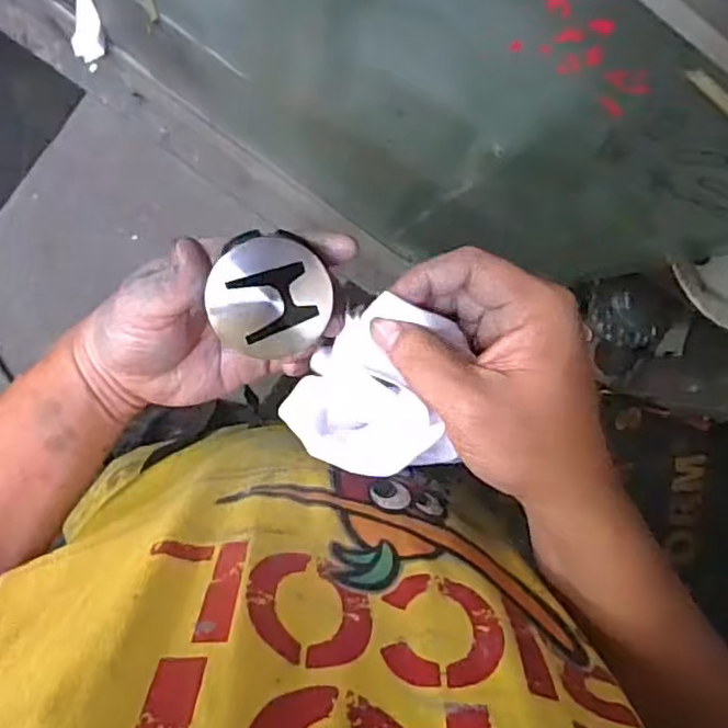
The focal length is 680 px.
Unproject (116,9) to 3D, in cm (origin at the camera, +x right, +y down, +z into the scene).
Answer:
(-35.1, -50.3, 97.0)

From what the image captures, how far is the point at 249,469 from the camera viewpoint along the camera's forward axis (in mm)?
367

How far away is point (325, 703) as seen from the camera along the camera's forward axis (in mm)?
238

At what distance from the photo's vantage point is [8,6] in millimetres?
1224

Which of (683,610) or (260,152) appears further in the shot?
(260,152)

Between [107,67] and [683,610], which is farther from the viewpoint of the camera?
[107,67]

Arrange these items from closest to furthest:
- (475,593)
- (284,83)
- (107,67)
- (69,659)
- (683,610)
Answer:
(69,659), (475,593), (683,610), (284,83), (107,67)

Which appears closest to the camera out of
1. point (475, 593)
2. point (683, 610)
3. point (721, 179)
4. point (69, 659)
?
point (69, 659)

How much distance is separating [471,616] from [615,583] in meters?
0.078

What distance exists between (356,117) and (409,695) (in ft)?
2.283

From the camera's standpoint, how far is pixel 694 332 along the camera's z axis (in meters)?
1.136

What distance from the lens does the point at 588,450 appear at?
0.307m

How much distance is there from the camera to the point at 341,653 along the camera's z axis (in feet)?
0.861

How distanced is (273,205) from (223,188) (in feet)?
0.352

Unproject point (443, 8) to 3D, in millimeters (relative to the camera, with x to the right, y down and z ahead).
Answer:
(71, -318, 612)

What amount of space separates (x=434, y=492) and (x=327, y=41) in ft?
1.734

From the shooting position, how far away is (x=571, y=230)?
30.24 inches

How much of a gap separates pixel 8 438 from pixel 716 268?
32.12 inches

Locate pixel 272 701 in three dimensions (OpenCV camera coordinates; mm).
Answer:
(-31, 113, 230)

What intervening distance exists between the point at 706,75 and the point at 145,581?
0.424 meters

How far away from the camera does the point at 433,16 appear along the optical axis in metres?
0.622

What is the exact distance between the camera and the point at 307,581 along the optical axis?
29.1cm

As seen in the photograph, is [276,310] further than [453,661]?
Yes
